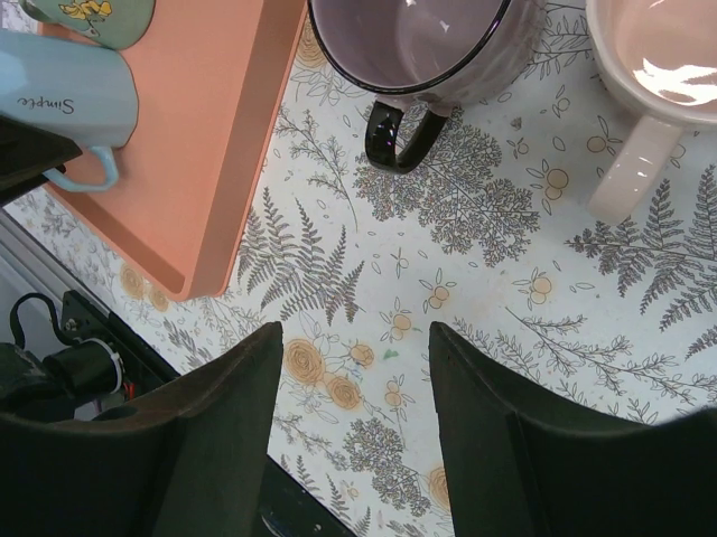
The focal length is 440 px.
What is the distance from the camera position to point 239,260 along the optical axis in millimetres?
363

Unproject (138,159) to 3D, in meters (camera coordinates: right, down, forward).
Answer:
(-0.189, -0.098, 0.375)

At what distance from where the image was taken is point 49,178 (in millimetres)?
334

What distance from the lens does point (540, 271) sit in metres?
0.249

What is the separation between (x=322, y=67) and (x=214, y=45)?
8.4 centimetres

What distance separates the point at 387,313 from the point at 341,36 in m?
0.175

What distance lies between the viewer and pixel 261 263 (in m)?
0.352

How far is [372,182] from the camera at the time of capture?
0.945 ft

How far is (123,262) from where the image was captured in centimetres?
44.5

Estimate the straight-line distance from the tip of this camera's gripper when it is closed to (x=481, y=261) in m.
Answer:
0.140

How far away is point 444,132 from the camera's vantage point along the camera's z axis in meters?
0.258

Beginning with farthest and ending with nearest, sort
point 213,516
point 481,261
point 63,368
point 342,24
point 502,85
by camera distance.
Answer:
1. point 63,368
2. point 481,261
3. point 502,85
4. point 342,24
5. point 213,516

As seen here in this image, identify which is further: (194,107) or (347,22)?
(194,107)

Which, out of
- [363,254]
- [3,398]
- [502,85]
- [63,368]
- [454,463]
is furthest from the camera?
[63,368]

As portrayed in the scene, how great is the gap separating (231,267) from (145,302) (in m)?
0.136

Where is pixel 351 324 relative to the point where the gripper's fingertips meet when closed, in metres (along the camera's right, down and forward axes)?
(-0.004, 0.019, 0.173)

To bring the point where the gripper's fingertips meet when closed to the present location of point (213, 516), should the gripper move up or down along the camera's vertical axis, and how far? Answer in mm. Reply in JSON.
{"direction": "down", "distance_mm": 25}

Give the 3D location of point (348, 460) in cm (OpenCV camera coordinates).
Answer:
(-0.8, 15.1, 35.5)

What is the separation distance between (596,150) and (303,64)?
0.190 metres

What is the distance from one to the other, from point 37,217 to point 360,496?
18.76 inches

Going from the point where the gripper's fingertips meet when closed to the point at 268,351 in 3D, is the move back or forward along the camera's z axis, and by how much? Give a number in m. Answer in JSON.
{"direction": "back", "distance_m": 0.024}

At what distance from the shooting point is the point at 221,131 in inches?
12.63

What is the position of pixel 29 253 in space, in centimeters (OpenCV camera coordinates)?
(-41.1, -2.5, 54.4)

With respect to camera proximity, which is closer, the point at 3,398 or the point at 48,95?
the point at 48,95

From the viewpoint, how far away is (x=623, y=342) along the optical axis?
0.776ft

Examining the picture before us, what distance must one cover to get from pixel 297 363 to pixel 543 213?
219mm

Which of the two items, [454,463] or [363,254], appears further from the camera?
[363,254]
